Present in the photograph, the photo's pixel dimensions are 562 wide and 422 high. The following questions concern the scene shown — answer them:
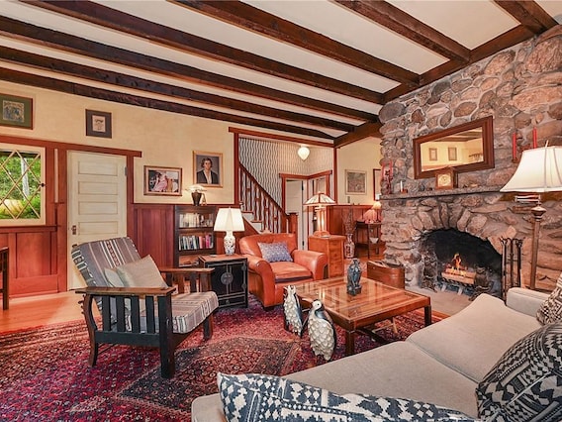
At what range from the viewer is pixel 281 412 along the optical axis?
1.54 feet

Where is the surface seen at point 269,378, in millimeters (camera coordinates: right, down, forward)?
(-23, 332, 535)

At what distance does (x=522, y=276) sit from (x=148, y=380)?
3346 mm

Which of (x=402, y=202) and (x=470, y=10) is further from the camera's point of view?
(x=402, y=202)

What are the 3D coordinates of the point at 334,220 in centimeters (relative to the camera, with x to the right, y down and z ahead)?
(123, 22, 619)

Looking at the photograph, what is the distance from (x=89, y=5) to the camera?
2207mm

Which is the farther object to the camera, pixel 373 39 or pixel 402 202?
pixel 402 202

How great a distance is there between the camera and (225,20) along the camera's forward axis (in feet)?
7.37

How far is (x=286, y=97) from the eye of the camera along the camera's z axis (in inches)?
155

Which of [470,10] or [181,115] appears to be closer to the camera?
[470,10]

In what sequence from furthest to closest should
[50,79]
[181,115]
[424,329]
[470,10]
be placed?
[181,115] → [50,79] → [470,10] → [424,329]

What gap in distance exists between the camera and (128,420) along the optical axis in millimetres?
1431

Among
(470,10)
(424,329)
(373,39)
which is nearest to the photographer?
(424,329)

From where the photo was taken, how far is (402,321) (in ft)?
8.74

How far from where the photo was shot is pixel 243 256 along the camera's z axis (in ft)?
10.5

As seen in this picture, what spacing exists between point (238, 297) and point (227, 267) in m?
0.37

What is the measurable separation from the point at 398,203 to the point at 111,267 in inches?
141

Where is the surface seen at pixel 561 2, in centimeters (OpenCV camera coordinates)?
(228, -169, 223)

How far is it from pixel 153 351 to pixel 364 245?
5326 mm

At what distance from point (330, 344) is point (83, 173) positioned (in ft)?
13.7

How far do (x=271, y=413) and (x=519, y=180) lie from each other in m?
2.24

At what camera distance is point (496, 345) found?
131 centimetres

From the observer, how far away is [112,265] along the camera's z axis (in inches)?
86.1
